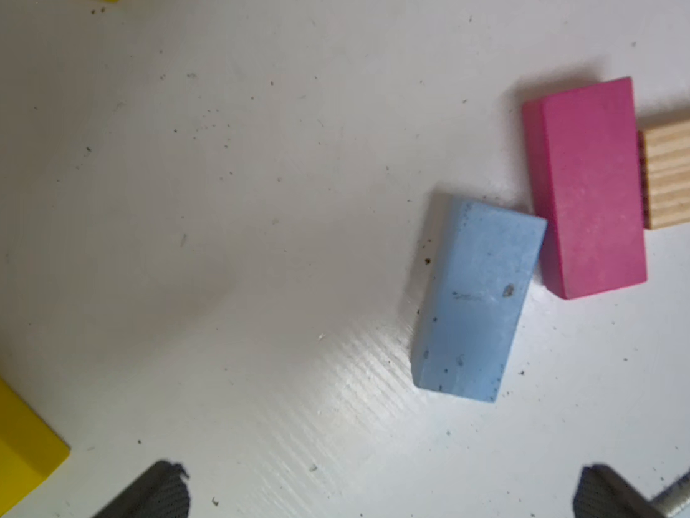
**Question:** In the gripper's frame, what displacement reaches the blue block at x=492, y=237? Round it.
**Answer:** right: 3 centimeters, then up: 3 centimeters, then forward: 5 centimeters

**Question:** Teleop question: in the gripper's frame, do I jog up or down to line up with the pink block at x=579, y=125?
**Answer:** up

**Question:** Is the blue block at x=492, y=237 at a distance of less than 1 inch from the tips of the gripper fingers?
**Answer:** no

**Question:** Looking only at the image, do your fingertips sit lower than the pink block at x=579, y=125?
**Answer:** yes

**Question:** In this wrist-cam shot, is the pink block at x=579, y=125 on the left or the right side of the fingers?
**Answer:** right

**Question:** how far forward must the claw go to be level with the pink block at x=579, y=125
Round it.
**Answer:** 6 centimeters

